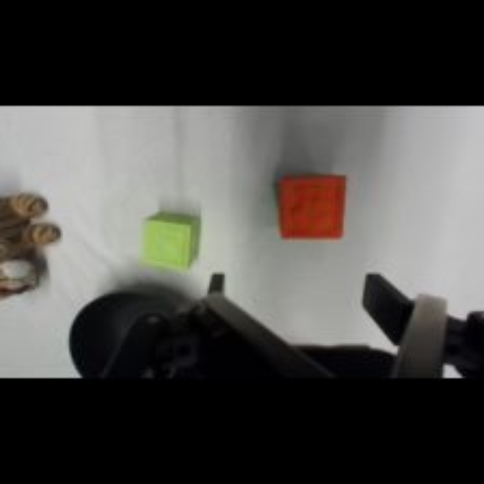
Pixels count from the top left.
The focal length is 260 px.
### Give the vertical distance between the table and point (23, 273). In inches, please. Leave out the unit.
1.6

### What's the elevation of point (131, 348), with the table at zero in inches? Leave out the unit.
10.5

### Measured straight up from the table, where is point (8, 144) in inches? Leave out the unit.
0.0

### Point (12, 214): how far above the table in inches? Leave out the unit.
0.8

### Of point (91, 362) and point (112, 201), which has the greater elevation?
point (91, 362)

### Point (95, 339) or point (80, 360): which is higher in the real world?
point (80, 360)

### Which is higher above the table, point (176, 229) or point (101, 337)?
point (176, 229)

